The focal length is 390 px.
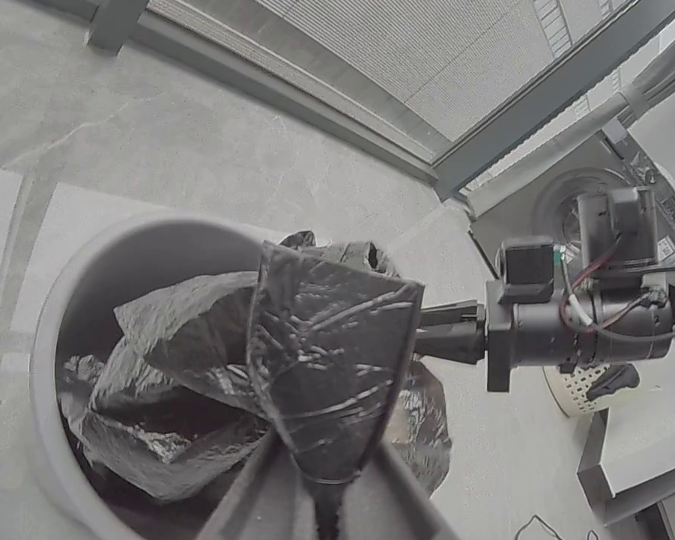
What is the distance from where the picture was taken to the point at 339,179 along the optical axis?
101.1 cm

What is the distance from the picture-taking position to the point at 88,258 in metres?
0.185

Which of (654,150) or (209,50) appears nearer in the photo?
(209,50)

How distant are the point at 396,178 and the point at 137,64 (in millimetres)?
976

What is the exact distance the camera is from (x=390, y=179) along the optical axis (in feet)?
4.320

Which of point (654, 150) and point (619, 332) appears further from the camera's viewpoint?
point (654, 150)

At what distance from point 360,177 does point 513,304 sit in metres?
0.920

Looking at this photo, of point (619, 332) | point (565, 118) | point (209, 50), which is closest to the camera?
point (619, 332)

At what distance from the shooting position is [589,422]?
66.86 inches

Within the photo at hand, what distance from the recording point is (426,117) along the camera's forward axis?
1343 mm

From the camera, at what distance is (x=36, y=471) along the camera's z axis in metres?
0.279

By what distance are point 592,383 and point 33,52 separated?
1.858 meters

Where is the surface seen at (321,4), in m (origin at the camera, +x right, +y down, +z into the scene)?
(-0.033, -0.615, 0.772)

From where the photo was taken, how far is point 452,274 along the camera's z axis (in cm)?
132.2

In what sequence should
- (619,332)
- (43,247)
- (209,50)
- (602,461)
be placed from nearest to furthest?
(619,332), (43,247), (209,50), (602,461)

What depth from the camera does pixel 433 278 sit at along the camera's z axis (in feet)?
3.839

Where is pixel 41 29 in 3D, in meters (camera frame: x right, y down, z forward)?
(-0.499, -0.381, 0.460)

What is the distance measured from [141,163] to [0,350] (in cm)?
33.6

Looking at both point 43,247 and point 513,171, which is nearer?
point 43,247

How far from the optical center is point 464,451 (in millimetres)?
803

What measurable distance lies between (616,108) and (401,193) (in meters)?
1.128

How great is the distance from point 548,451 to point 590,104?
1461mm

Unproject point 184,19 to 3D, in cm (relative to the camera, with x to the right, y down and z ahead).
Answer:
(-33.1, -53.1, 68.4)
